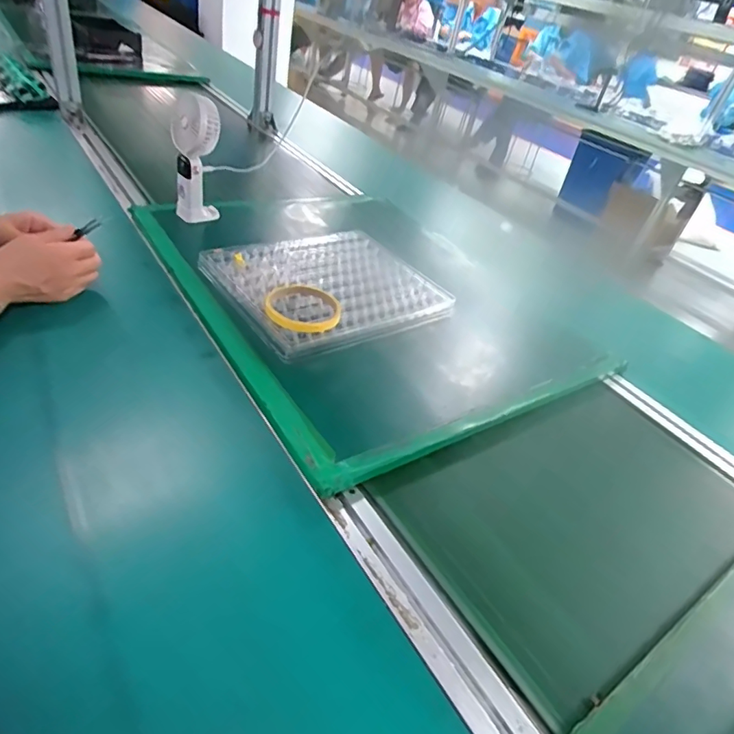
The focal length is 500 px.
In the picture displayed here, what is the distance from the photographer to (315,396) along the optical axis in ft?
1.742

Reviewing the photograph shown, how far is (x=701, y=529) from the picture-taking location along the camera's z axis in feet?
1.917

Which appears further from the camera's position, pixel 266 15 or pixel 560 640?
pixel 266 15

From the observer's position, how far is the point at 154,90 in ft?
5.630

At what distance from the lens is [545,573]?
0.605 meters

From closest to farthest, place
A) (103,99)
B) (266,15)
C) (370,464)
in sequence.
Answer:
(370,464) → (266,15) → (103,99)

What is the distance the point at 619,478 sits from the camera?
2.037 feet

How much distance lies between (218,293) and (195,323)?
6.7cm

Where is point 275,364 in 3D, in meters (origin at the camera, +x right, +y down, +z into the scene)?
(-0.102, -0.003, 0.554)

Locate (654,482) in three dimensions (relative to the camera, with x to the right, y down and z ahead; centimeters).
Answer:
(35.4, 14.2, 61.2)

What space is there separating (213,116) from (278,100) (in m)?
0.863

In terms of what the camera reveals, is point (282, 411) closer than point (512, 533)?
Yes

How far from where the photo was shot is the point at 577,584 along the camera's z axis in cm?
59.6

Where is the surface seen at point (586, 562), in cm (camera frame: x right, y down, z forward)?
(26.6, 23.7, 60.1)

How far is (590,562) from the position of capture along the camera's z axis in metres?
0.601

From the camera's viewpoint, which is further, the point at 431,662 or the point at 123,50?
the point at 123,50

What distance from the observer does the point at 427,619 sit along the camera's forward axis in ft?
1.272

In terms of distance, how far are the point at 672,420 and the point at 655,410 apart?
23mm

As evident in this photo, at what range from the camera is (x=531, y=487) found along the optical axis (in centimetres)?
62.7

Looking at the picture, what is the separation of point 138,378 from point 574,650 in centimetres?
59.3

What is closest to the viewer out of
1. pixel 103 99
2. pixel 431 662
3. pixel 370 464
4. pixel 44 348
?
pixel 431 662

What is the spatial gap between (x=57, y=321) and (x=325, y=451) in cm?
37.1

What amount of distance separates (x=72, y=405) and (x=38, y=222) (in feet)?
0.882
